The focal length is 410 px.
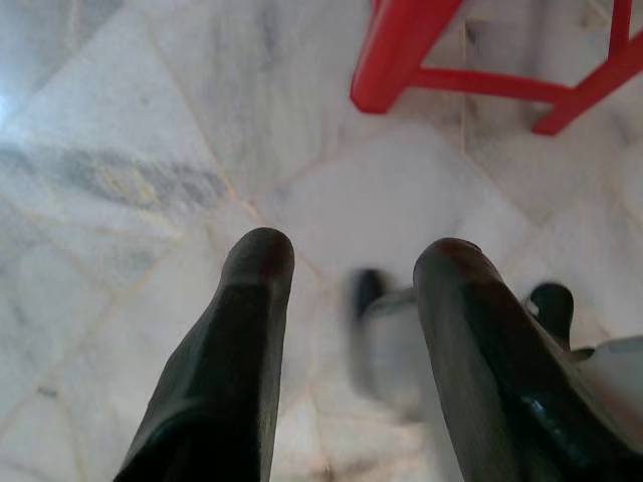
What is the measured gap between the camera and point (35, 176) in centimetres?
63.9

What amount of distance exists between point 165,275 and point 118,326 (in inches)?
4.28

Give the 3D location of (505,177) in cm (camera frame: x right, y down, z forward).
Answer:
(28.5, -10.0, 64.4)

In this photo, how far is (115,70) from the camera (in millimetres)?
640

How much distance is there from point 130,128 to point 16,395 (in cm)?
45.4

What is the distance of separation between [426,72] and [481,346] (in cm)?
51.0

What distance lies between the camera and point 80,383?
24.71 inches

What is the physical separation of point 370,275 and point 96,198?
1.471 ft

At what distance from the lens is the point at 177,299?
0.630 m

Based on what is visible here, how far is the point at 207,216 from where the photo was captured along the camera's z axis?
2.088 ft

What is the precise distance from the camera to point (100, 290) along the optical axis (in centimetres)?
63.2

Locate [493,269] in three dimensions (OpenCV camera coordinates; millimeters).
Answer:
(37, 7, 89)

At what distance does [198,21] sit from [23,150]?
0.346m

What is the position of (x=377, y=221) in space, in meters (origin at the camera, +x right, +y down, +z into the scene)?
(0.080, -0.029, 0.637)

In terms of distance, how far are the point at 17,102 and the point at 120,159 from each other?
19.0cm

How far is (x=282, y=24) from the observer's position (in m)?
0.641

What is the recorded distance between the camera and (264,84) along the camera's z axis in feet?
2.096

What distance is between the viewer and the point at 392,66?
498mm
